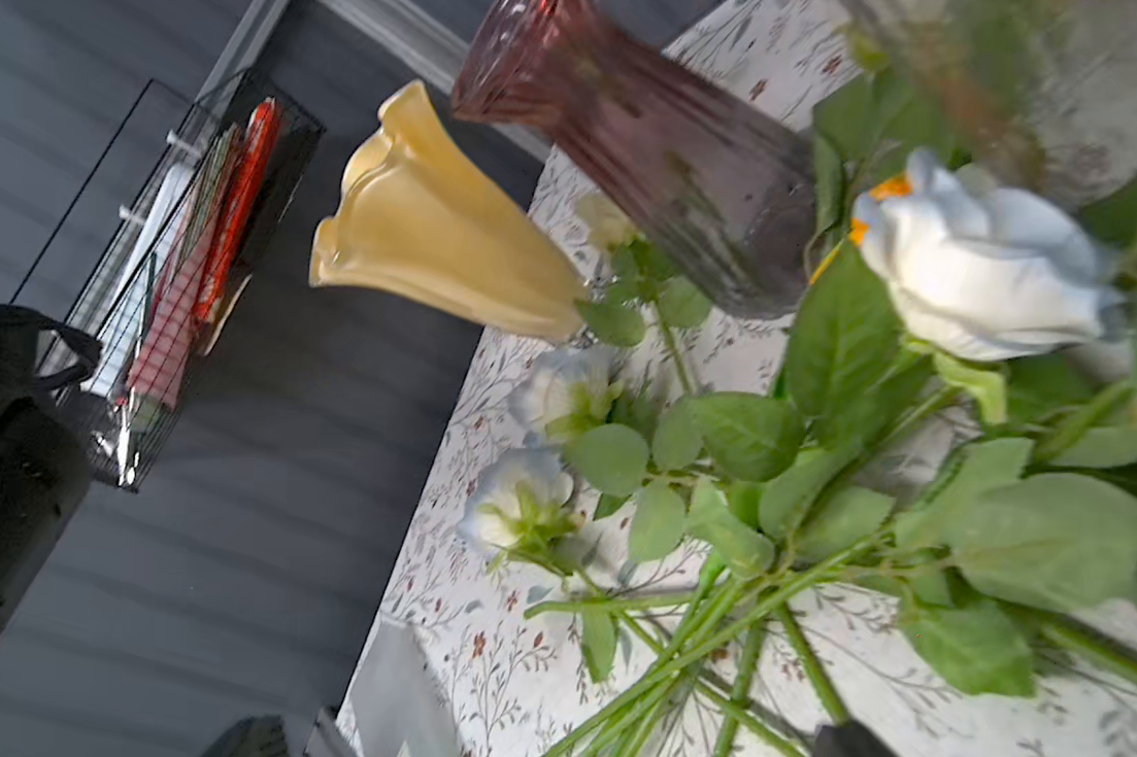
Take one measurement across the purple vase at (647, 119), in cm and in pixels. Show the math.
Real span ≈ 20.0 cm
Opposite edges: (493, 6), (809, 237)
Span in the image = √((809 - 493)² + (237 - 6)²) = 391 px
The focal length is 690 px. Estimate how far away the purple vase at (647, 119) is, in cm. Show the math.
Distance from the camera = focal length × real span / span in the image = 690 × 20.0 / 391 = 35.3 cm
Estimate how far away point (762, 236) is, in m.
0.37
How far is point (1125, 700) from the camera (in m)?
0.21
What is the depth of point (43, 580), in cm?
64.3
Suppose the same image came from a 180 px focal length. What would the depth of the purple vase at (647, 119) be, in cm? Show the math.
Distance from the camera = focal length × real span / span in the image = 180 × 20.0 / 391 = 9.2 cm
